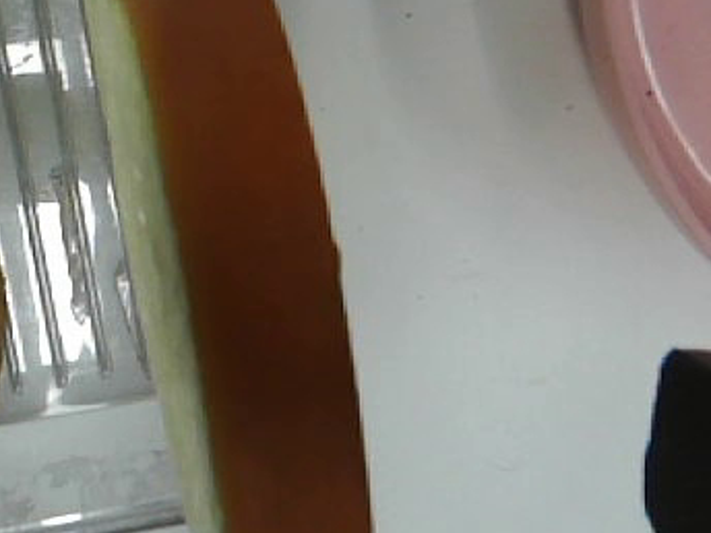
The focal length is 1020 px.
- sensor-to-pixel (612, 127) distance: 26.5 cm
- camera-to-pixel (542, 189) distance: 26.6 cm
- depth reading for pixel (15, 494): 22.3 cm
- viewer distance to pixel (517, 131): 26.1 cm
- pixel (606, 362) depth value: 28.0 cm
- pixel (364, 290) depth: 26.3 cm
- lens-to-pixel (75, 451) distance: 25.8 cm
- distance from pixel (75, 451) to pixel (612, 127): 15.8 cm
